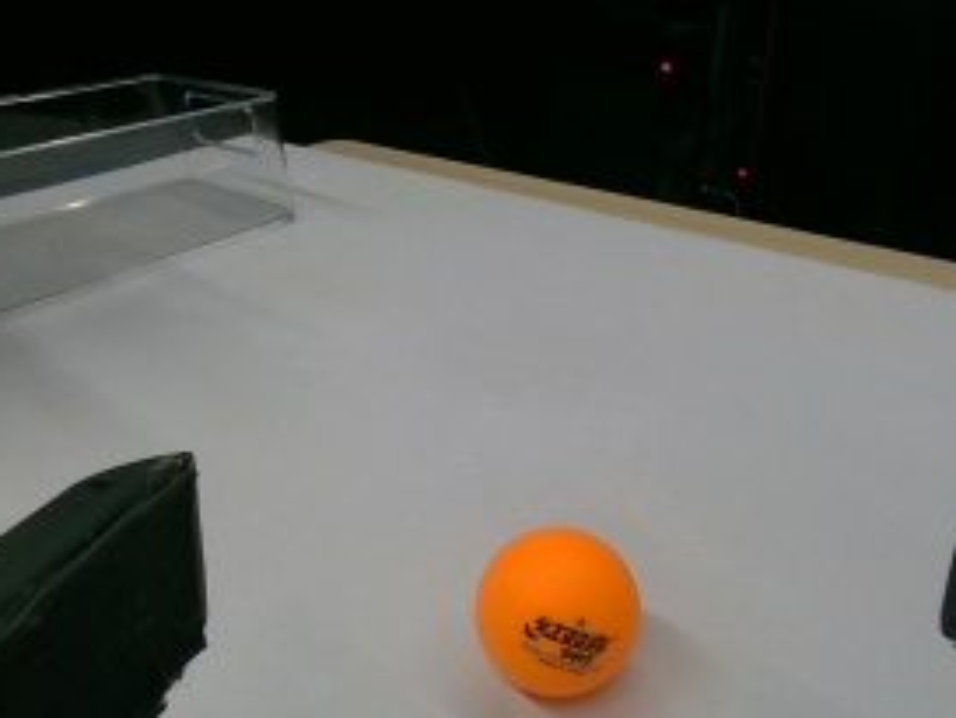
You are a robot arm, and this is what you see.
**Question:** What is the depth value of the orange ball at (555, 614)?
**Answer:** 6.6 in

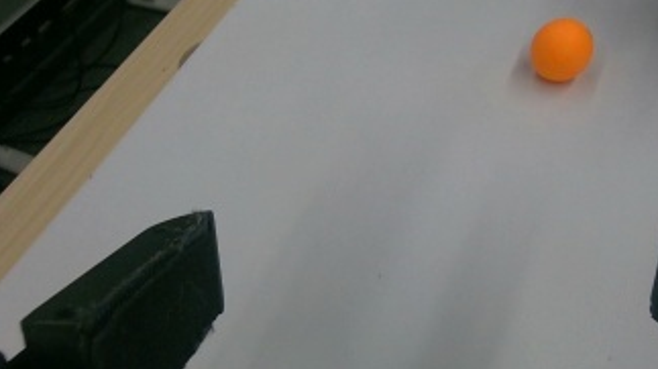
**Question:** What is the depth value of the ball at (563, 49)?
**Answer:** 11.1 in

